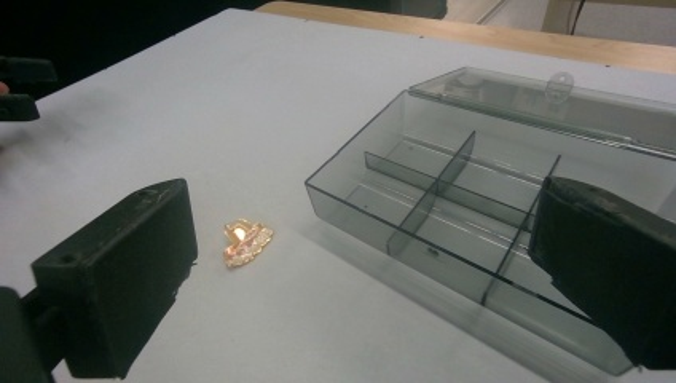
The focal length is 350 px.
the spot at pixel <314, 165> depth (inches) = 12
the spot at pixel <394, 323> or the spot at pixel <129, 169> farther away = spot at pixel <129, 169>
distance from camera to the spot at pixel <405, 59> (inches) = 15
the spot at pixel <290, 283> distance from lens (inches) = 9
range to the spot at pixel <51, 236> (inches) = 11
